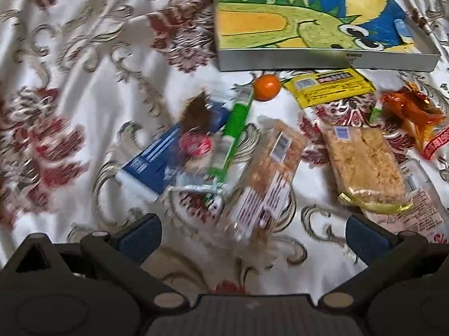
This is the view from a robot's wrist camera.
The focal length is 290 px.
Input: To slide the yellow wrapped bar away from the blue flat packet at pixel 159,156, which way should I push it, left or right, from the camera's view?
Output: right
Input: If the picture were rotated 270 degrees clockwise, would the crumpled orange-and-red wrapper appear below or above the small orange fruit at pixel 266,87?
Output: above
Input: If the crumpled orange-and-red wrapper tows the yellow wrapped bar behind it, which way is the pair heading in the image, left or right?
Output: right
